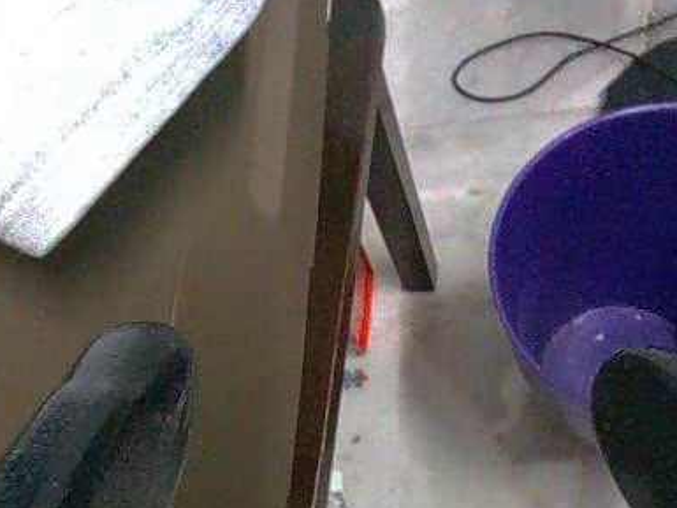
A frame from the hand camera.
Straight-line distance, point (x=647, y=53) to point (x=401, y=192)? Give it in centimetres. 45 centimetres.
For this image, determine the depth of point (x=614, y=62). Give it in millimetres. 962 millimetres.
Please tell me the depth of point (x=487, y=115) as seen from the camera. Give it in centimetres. 97 centimetres.
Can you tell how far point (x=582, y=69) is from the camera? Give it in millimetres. 968 millimetres.
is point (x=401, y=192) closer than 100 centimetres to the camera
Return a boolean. True
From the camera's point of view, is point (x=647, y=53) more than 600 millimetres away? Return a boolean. True
